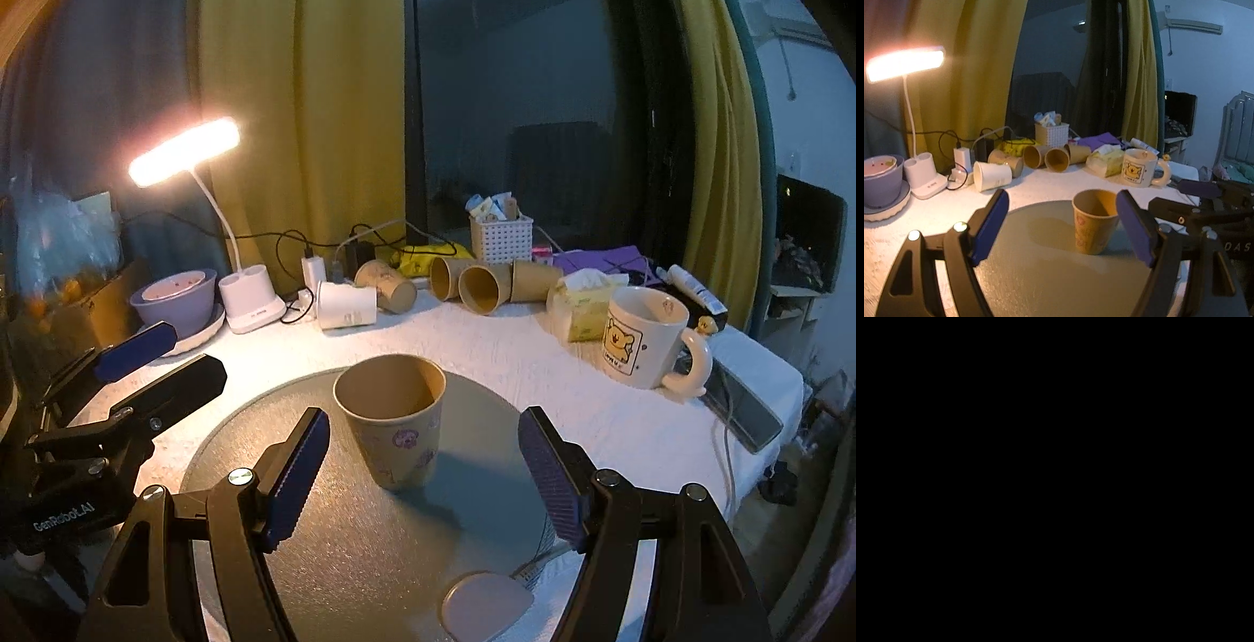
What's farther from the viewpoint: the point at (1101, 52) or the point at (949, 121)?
the point at (1101, 52)
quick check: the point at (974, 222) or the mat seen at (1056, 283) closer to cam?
the point at (974, 222)
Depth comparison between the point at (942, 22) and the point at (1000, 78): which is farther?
the point at (1000, 78)
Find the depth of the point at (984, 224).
about 0.081 m
